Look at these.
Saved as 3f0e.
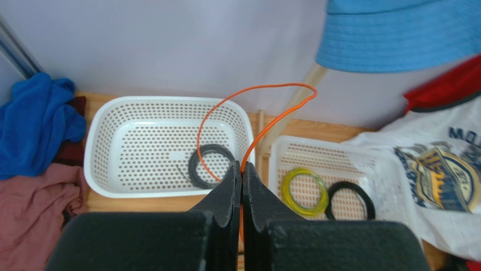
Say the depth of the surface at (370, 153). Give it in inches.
24.5
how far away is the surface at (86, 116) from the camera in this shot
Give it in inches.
24.4
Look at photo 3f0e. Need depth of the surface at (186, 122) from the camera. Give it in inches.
25.8
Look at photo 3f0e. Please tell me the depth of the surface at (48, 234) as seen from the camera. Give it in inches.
17.7
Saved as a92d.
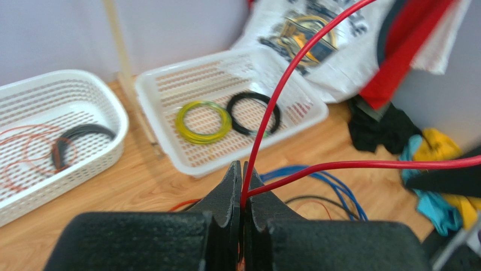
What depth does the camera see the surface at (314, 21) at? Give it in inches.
22.9
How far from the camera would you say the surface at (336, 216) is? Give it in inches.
19.7
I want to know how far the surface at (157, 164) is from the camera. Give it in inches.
19.8
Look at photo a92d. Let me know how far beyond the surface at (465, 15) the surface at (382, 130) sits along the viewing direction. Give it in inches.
5.1
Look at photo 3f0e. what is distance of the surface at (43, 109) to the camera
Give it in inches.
20.0
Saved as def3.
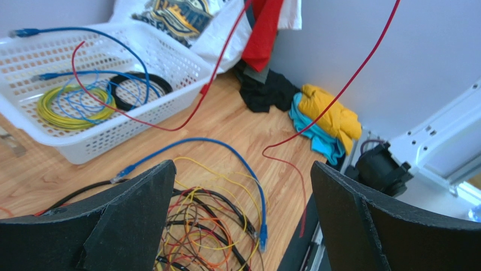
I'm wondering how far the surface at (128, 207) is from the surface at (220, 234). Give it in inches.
13.0
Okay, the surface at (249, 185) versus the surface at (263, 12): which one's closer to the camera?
surface at (249, 185)
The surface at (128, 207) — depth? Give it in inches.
3.5
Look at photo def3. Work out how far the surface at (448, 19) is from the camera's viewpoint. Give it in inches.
20.6
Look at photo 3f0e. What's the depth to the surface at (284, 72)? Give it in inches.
22.5
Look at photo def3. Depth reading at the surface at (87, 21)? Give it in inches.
24.6
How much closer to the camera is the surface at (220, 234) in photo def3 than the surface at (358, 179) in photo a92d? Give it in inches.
6.6
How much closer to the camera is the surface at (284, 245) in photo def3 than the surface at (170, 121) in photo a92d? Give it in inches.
5.9
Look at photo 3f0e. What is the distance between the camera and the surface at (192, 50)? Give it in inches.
20.3
